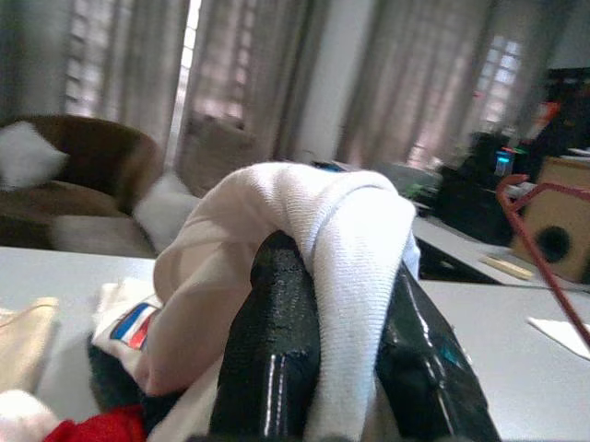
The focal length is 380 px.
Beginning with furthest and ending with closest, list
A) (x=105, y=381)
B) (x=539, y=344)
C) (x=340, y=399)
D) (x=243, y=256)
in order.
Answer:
(x=539, y=344)
(x=105, y=381)
(x=243, y=256)
(x=340, y=399)

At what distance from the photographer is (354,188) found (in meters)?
0.076

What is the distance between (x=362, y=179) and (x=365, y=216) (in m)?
0.010

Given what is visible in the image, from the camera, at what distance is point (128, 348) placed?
0.288 meters

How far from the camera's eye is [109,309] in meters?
0.391

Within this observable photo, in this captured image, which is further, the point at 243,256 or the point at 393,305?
the point at 243,256

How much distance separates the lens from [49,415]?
0.766 ft

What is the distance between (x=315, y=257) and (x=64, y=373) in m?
0.330

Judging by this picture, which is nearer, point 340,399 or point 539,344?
point 340,399

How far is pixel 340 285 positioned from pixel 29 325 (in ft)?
1.212

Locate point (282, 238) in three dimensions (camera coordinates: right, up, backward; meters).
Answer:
(-0.003, -0.003, -0.078)

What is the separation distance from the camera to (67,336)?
348mm

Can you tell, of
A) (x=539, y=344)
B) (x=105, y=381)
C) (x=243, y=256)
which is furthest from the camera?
(x=539, y=344)

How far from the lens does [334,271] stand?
63 millimetres

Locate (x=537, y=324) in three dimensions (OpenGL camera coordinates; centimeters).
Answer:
(44.9, -19.1, -70.7)

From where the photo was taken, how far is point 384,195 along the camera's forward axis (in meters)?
0.078

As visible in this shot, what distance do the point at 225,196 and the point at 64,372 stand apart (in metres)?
0.289

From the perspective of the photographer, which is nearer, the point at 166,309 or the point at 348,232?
the point at 348,232

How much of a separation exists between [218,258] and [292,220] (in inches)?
2.08

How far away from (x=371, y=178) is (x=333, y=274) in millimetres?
26

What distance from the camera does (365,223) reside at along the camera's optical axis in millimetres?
70

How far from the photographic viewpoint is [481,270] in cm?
96.5

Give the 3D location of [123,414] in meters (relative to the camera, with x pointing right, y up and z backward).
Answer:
(-0.109, -0.119, -0.233)
